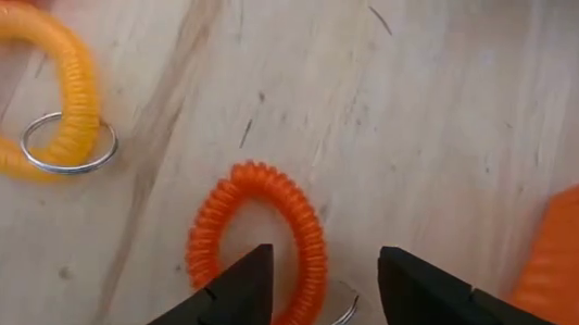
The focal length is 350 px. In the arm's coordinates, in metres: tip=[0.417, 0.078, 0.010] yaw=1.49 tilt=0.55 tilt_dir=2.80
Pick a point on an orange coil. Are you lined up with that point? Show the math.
Orange coil: pixel (312, 252)
Spot straight below the gripper: (324, 256)
Error right in the image ~ -0.004 m
Error up in the image ~ 0.002 m
Image right, in the arm's axes = (cos(yaw), sin(yaw)) = (cos(1.49), sin(1.49)) = (0.081, 0.997)
Image up, in the arm's axes = (-sin(yaw), cos(yaw)) = (-0.997, 0.081)
Move = error right * image right + error up * image up = -0.004 * (0.081, 0.997) + 0.002 * (-0.997, 0.081) = (-0.002, -0.004) m
Goal = tip + move = (0.417, 0.078) + (-0.002, -0.004) = (0.415, 0.074) m
Distance to move = sqrt((-0.002)**2 + (-0.004)**2) = 0.004 m
Lined up (within 0.02 m)? 0.004 < 0.02, so yes
